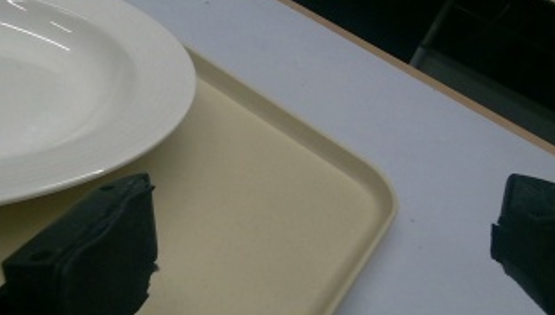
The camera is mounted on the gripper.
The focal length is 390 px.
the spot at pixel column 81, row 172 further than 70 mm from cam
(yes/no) Yes
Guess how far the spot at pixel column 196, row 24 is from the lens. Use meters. 0.358 m
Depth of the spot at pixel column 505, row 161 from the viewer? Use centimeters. 33.8 cm
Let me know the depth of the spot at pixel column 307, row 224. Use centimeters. 19.8 cm
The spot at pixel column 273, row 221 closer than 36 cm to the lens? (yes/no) Yes
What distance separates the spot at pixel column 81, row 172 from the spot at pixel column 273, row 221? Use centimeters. 9.2 cm
